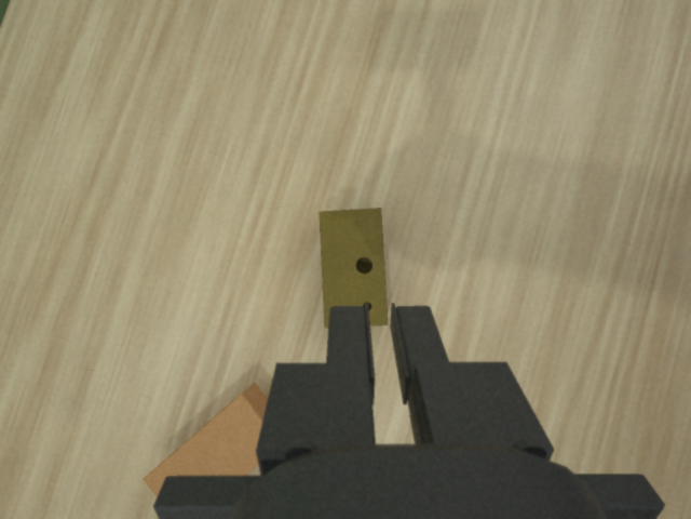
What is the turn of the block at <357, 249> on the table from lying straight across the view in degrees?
approximately 87 degrees

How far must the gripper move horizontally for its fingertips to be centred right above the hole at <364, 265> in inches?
approximately 0.8 inches

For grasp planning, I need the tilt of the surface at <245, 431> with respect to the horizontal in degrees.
approximately 0 degrees

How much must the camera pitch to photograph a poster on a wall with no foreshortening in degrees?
approximately 85 degrees

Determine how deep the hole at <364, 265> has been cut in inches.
approximately 0.5 inches

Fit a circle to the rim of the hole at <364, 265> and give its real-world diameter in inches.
approximately 0.4 inches

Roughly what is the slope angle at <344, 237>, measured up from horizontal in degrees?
approximately 0 degrees

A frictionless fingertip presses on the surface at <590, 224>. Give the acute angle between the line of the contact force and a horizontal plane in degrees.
approximately 90 degrees

